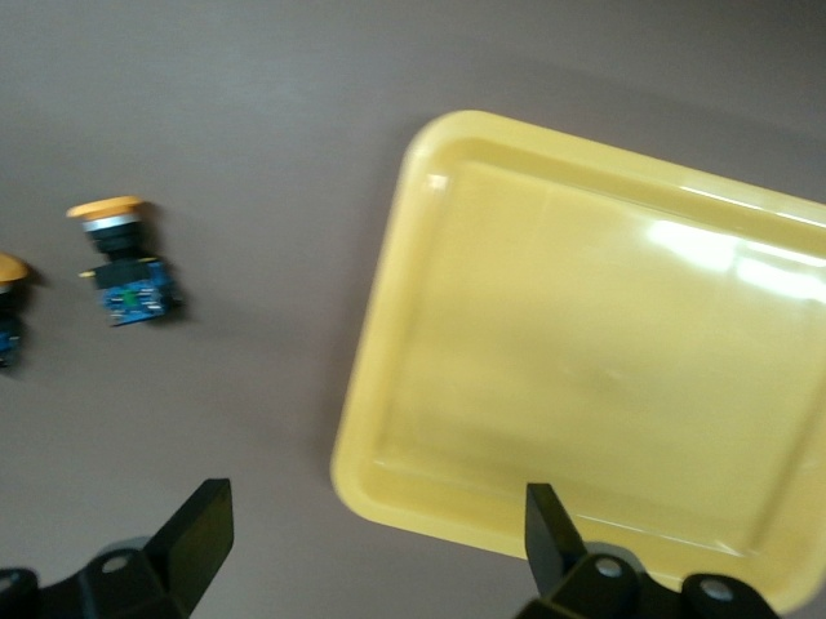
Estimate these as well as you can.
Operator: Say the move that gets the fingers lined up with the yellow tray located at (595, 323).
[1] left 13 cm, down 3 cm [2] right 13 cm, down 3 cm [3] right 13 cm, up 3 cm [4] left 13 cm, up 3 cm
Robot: 3
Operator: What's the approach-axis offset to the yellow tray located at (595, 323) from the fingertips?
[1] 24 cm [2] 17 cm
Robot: 2
